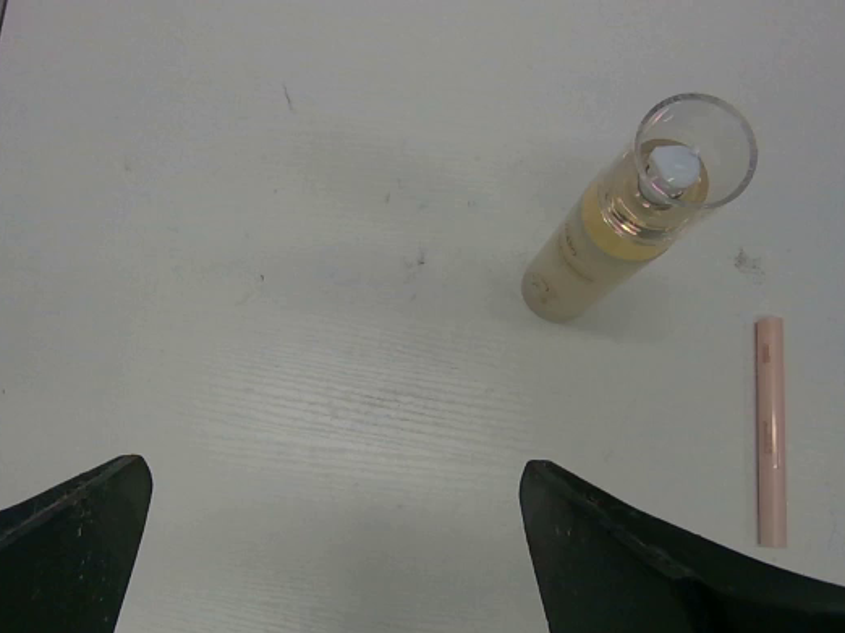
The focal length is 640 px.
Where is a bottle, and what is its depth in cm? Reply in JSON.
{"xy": [690, 162], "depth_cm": 21.6}
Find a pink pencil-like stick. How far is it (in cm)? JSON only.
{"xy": [769, 327], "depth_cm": 36.0}
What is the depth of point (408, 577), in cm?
35.4
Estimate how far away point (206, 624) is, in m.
0.35
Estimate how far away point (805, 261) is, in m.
0.37
